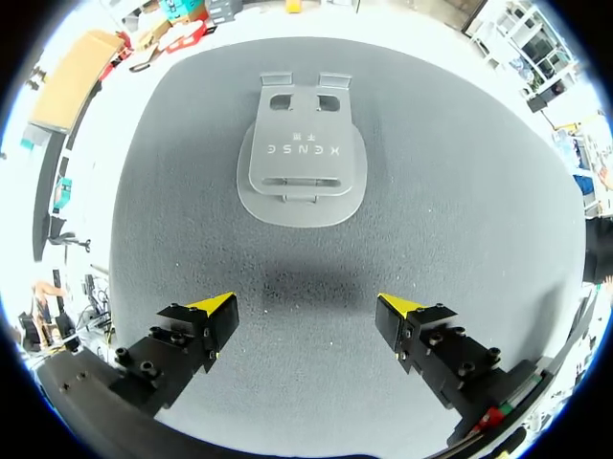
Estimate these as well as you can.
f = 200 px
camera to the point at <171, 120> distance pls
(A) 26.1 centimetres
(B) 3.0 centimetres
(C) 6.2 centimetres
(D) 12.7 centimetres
(D) 12.7 centimetres
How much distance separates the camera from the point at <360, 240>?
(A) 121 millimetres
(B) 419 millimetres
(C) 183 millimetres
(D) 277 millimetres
(A) 121 millimetres
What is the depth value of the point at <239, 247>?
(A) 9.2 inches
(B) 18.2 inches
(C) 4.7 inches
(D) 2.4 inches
(C) 4.7 inches
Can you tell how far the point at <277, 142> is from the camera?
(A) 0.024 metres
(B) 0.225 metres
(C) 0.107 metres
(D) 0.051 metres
(C) 0.107 metres
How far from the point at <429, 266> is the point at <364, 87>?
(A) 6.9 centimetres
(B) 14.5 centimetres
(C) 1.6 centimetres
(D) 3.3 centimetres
(B) 14.5 centimetres
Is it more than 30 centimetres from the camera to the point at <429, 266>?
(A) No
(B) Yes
(A) No
